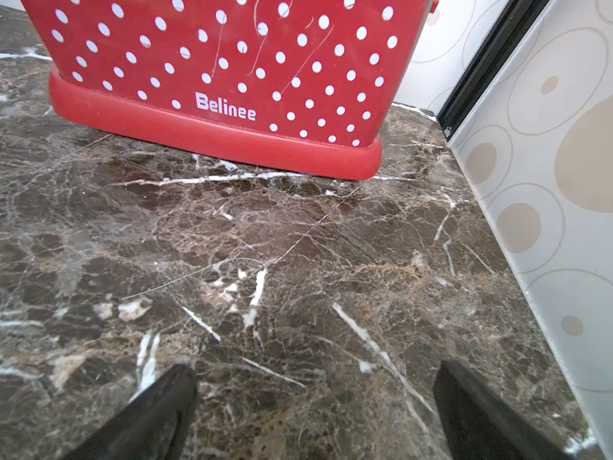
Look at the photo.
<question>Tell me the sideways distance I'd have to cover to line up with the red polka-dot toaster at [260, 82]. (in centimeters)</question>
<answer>4.1 cm left</answer>
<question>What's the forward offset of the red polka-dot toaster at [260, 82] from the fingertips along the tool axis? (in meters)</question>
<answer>0.140 m</answer>
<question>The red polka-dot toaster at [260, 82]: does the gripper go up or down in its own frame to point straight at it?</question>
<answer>up</answer>
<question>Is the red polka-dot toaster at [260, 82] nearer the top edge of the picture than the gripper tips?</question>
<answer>yes</answer>
